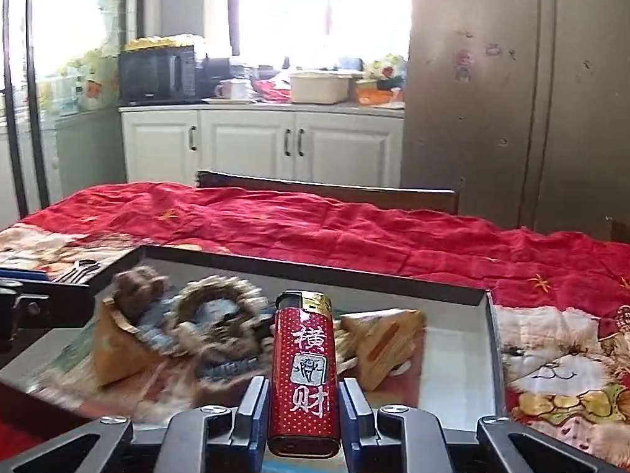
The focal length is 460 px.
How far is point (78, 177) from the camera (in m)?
2.09
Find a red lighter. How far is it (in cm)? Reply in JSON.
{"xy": [302, 380], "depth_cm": 13.5}
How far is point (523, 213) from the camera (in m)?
1.32
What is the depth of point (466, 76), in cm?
121.6
